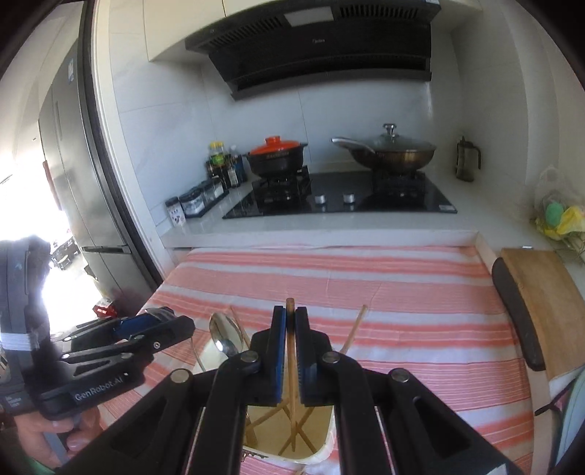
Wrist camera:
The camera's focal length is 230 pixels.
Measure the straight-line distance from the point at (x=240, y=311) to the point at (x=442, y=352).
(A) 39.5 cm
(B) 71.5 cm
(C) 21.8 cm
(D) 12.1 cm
A

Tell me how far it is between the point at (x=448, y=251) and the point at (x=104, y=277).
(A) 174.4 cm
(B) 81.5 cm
A

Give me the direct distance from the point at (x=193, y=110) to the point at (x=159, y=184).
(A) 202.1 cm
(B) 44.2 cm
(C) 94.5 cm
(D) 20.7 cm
B

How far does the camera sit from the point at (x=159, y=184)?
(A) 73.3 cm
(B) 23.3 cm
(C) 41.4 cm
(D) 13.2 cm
A

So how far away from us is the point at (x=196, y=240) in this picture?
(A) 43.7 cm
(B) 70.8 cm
B

